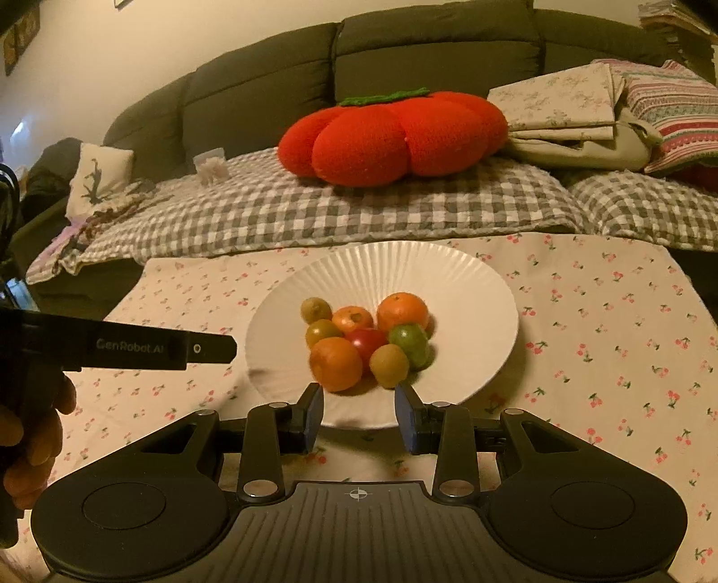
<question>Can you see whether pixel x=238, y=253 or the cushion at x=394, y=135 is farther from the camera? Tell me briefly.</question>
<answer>It would be pixel x=238, y=253.</answer>
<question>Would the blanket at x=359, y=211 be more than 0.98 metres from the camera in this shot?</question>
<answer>No</answer>
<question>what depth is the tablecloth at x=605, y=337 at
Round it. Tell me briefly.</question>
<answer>Somewhere near 0.23 metres.</answer>
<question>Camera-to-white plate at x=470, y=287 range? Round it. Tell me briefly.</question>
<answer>Estimated at 0.27 metres.</answer>
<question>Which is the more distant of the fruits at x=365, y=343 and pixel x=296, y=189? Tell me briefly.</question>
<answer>That would be pixel x=296, y=189.</answer>
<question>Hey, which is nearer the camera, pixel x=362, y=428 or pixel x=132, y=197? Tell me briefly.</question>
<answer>It looks like pixel x=362, y=428 is nearer.</answer>
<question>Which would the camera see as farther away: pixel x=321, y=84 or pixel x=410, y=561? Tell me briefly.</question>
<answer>Pixel x=321, y=84 lies farther out.</answer>
